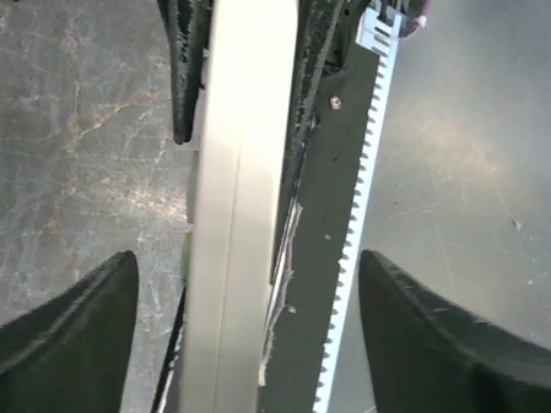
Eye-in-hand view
What distance separates point (x=404, y=48) from the camera?
A) 29 centimetres B) 48 centimetres
-> B)
which of point (x=214, y=194) and point (x=463, y=115) does the camera see from farther away
A) point (x=463, y=115) B) point (x=214, y=194)
-> A)
Point (x=443, y=233) and point (x=53, y=91): which is further from the camera?
A) point (x=53, y=91) B) point (x=443, y=233)
-> B)
Camera distance of point (x=431, y=69)?
A) 12 centimetres B) 24 centimetres C) 100 centimetres D) 49 centimetres
-> D)
Now find how far point (x=53, y=91) is from point (x=450, y=3).
A) 16 centimetres B) 61 centimetres C) 25 centimetres D) 39 centimetres
-> D)
